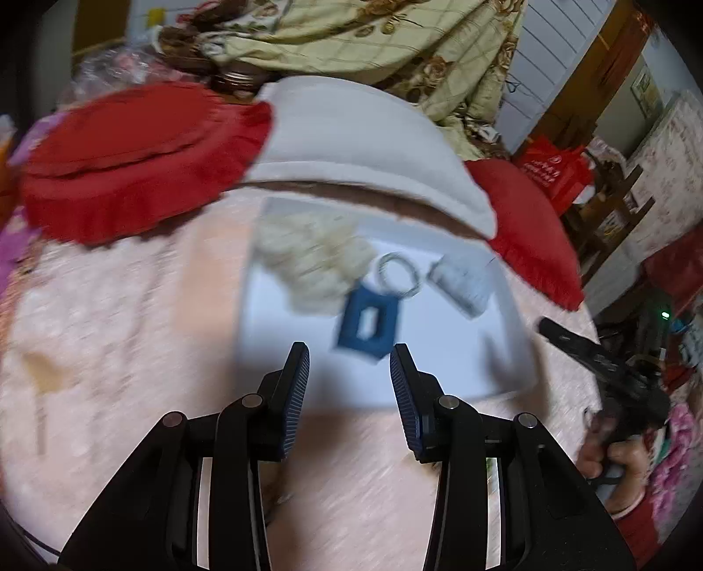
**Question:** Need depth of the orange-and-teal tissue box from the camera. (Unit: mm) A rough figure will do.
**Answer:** not in view

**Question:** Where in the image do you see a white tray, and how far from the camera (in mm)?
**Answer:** (439, 351), 272 millimeters

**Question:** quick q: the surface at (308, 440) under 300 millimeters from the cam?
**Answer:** yes

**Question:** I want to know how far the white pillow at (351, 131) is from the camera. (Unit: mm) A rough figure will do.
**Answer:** 303

